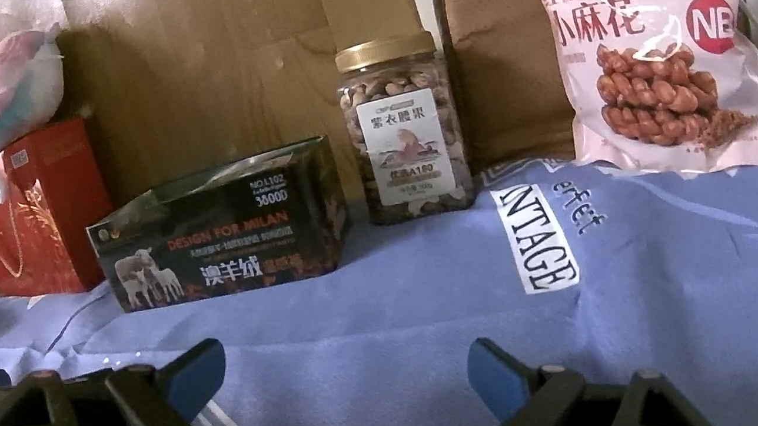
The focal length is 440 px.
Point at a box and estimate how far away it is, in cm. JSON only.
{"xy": [262, 220], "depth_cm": 30.0}
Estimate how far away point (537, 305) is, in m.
0.194
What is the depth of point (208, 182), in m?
0.427
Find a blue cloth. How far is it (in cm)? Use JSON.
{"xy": [704, 280], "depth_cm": 15.5}
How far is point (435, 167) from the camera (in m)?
0.344
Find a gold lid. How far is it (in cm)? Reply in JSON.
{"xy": [380, 50], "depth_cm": 32.7}
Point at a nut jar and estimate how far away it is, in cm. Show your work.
Position in the image: (396, 103)
Opposite edges: (352, 141), (456, 114)
Span in pixels = sqrt((456 - 352)**2 + (141 - 114)**2) = 107 px
Physical span ~ 8.8 cm
Depth = focal length * physical span / span in pixels = 440 * 8.8 / 107 = 36.2 cm
